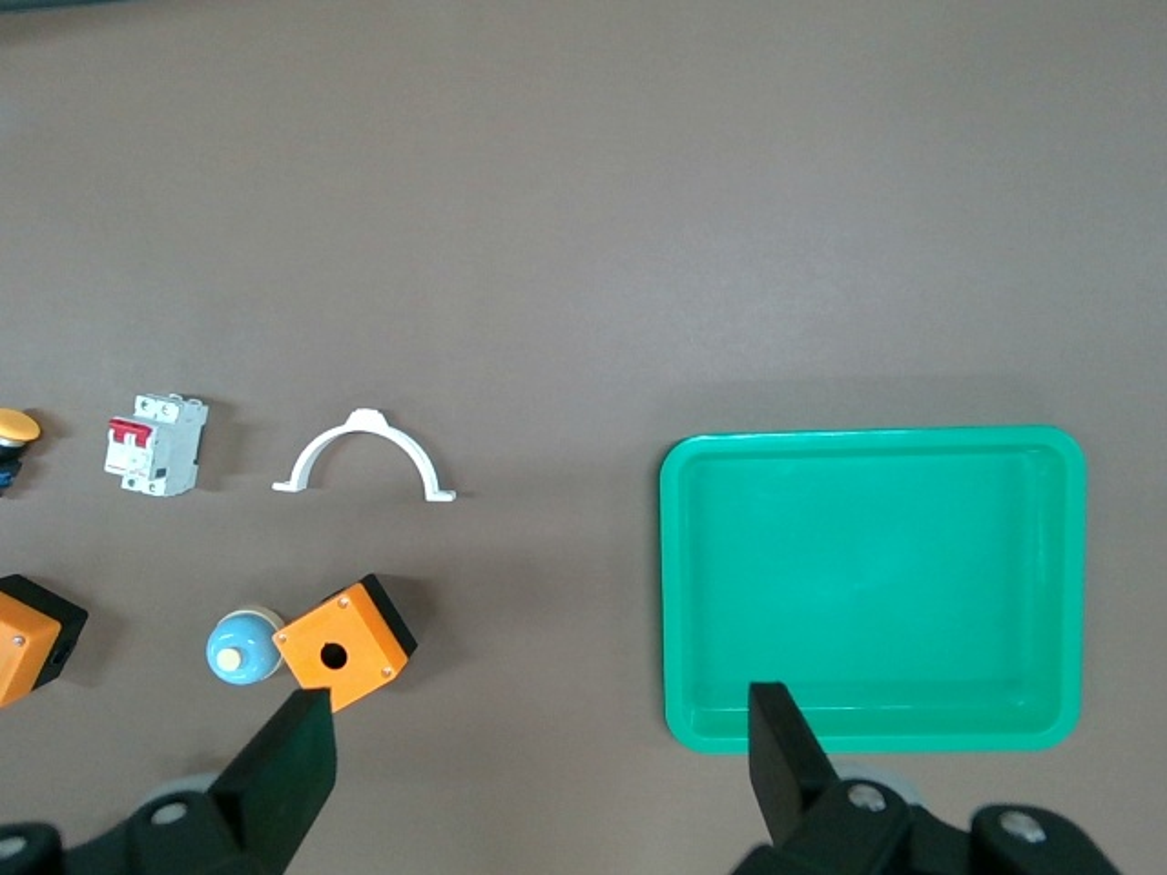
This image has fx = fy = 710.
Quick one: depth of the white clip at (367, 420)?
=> approximately 581mm
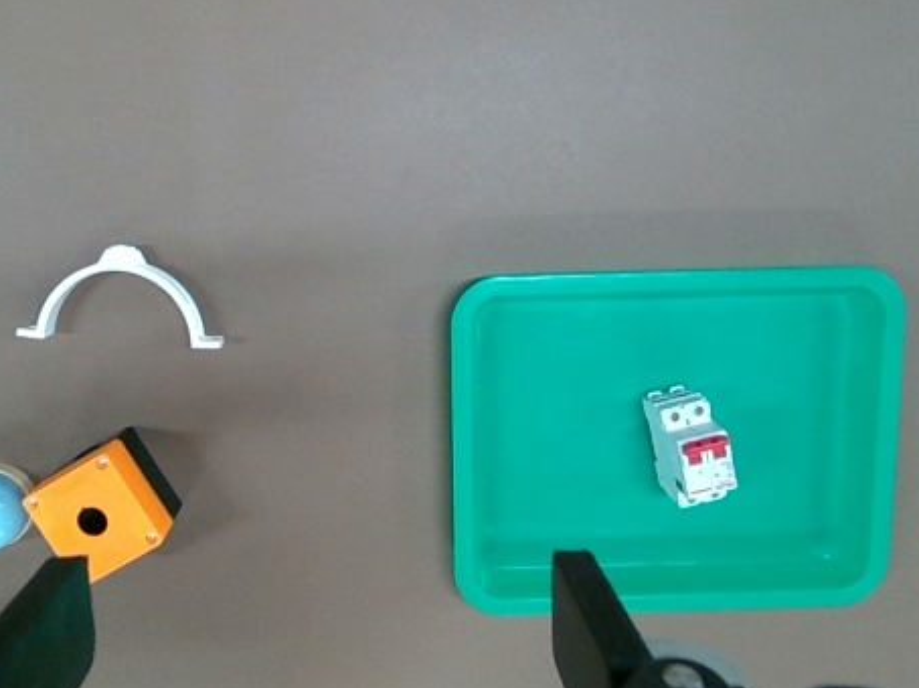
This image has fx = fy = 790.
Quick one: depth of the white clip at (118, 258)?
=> approximately 573mm
